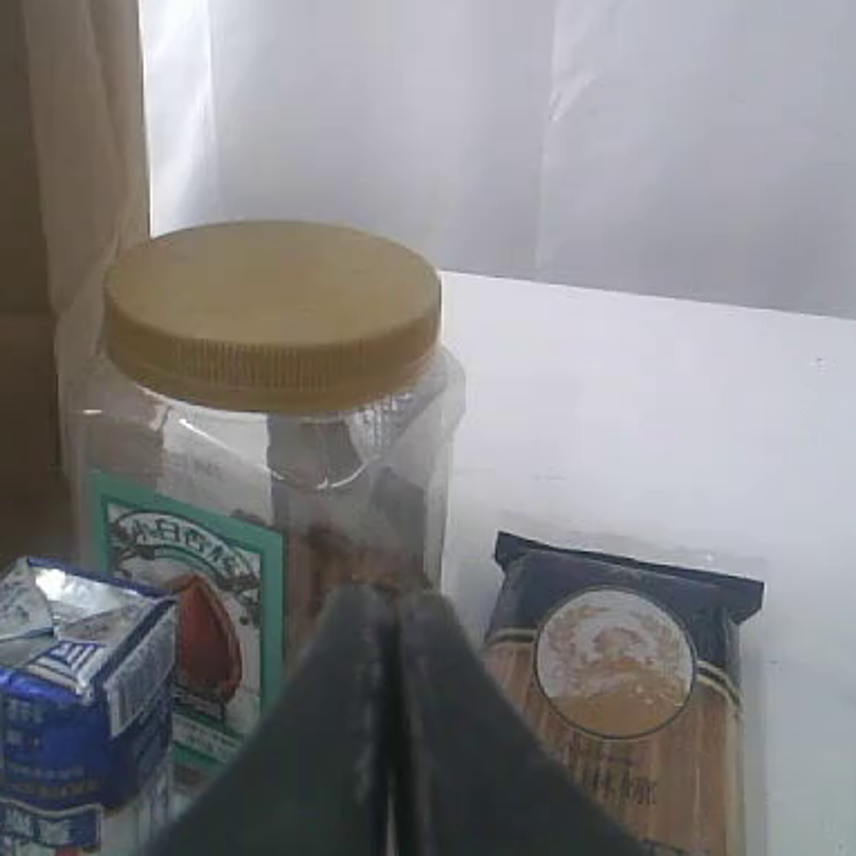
<question>How far ahead along the tool axis is the jar at (265, 406) from the TCP? [centimetres] Just the number.</question>
<answer>15.4</answer>
<question>Still short of the long spaghetti packet after the jaws advance 50 cm straight ahead?</question>
<answer>No.</answer>
<question>In this picture, the jar at (265, 406) is left of the gripper or right?</question>
<answer>left</answer>
<question>Is the long spaghetti packet leftward or rightward of the gripper?</question>
<answer>right</answer>
